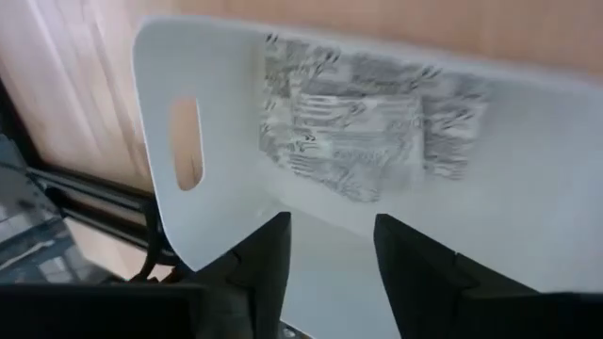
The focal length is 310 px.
- Quick one: lateral offset from the jaws to the silvery packet located at (353, 124), in millimetres? Count right as positive.
= +18
- Report the distance the silvery packet located at (353, 124) lies ahead of the fingertips along the gripper's heading. [millimetres]
= 75
